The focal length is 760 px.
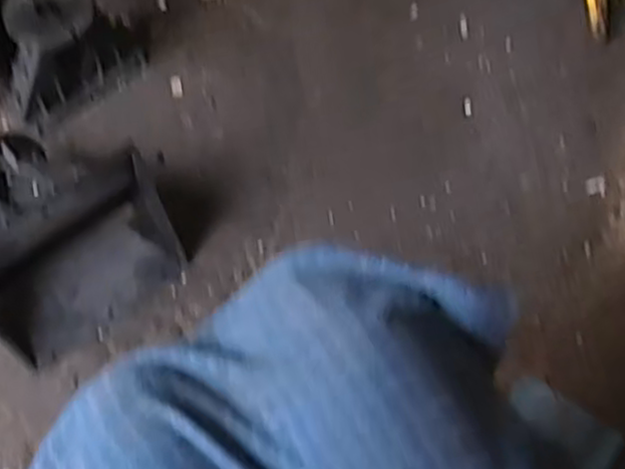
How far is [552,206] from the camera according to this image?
3.443 feet

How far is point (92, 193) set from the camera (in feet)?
2.70

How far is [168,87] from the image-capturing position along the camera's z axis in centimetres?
112.8

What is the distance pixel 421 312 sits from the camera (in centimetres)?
48.5

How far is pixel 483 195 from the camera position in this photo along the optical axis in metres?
1.06

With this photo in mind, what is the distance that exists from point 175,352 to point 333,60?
2.517 ft

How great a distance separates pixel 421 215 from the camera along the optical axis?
3.430ft

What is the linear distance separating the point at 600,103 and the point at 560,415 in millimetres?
495

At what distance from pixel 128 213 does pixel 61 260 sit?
0.10 m

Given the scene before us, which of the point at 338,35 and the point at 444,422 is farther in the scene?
the point at 338,35

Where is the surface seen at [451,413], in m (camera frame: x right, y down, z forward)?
(0.081, 0.104, 0.442)

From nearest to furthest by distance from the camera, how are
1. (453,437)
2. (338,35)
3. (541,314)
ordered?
1. (453,437)
2. (541,314)
3. (338,35)

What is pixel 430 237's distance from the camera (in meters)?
1.03

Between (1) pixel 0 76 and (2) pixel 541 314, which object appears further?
(1) pixel 0 76

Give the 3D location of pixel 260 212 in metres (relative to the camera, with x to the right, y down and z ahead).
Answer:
(-0.072, -0.031, 1.046)

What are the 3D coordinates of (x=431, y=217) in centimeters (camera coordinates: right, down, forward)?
(16.5, -2.3, 104.5)

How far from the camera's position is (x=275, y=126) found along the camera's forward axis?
1.11 meters

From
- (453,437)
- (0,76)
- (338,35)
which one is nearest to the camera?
(453,437)

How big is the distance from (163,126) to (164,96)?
5.4 centimetres

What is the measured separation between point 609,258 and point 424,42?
43.4 cm

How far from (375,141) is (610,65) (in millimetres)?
386

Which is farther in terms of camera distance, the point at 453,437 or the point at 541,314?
the point at 541,314

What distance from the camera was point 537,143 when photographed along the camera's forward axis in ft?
3.61
